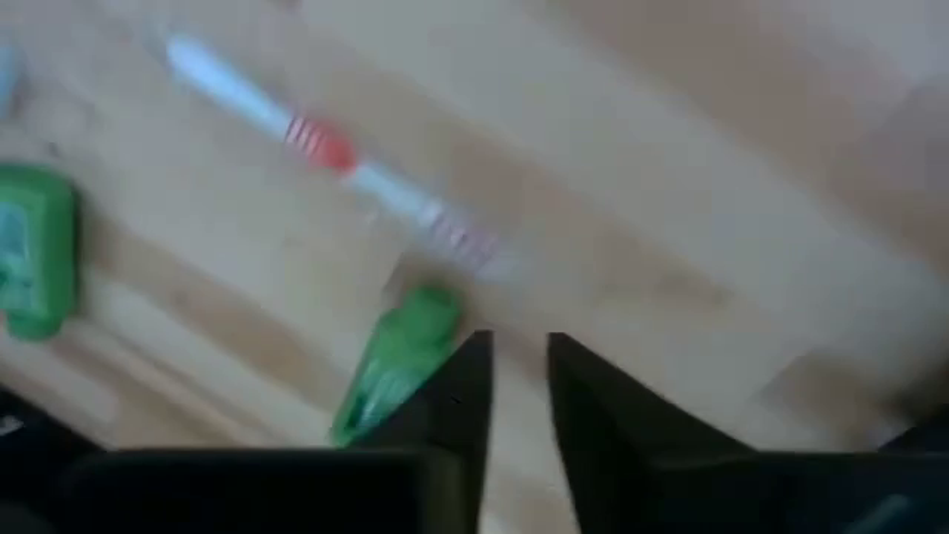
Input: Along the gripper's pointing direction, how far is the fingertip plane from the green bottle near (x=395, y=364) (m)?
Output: 0.071 m ahead.
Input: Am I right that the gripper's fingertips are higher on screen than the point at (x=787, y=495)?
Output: Yes.
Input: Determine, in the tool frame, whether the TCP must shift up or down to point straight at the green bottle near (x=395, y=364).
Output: Shift down.
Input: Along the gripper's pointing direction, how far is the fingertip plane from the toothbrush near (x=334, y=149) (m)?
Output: 0.107 m ahead.
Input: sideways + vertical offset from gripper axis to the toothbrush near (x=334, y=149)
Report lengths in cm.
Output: Move the gripper 7.0 cm left and 3.2 cm up.
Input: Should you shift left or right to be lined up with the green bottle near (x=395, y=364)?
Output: For the green bottle near (x=395, y=364), it's left.
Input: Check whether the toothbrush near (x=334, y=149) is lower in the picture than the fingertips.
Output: No.
